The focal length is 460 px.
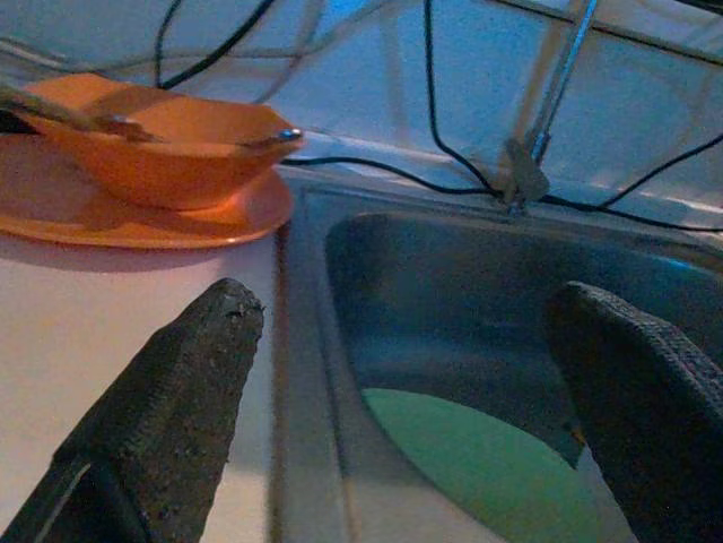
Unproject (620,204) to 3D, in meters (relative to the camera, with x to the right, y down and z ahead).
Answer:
(0.347, -0.096, 0.612)

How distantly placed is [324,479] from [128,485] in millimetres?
119

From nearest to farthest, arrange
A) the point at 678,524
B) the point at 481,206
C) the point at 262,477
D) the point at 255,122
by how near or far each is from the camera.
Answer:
the point at 678,524, the point at 262,477, the point at 255,122, the point at 481,206

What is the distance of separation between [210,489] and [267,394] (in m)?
0.12

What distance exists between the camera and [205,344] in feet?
0.24

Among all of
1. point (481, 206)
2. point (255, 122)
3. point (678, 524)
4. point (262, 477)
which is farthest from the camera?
point (481, 206)

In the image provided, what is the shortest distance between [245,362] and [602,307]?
6.9 centimetres

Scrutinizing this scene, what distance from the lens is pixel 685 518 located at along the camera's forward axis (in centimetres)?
6.2

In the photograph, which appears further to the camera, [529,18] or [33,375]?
[529,18]

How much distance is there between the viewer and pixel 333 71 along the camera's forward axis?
1.510 feet

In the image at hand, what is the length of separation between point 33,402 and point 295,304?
13.1cm

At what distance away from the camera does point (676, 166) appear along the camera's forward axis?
60.3 centimetres

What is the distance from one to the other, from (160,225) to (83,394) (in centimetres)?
14.6

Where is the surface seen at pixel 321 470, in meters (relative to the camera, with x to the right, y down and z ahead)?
(-0.016, 0.071, 0.166)

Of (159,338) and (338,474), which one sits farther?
(338,474)

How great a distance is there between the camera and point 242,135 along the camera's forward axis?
386 millimetres

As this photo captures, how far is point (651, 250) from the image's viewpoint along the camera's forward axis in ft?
1.74

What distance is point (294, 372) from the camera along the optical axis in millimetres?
211

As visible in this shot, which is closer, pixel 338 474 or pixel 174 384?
pixel 174 384

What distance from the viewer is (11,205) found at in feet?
0.89

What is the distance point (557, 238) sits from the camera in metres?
0.51

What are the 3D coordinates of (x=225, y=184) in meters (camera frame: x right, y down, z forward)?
(-0.096, -0.061, 0.308)

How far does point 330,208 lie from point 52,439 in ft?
0.96
